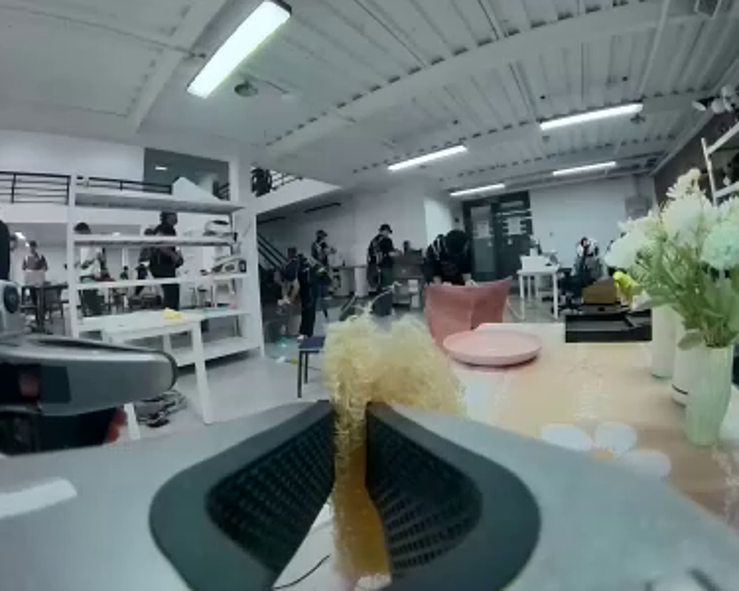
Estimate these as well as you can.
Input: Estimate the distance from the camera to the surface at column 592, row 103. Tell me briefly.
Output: It's about 2.90 m away.
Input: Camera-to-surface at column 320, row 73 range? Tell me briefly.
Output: Depth: 2.40 m.
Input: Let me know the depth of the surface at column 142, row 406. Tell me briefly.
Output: The depth is 1.83 m.
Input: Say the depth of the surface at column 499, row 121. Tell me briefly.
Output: About 3.59 m from the camera.
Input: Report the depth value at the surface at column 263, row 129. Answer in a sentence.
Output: The camera is 3.37 m from the surface at column 263, row 129.
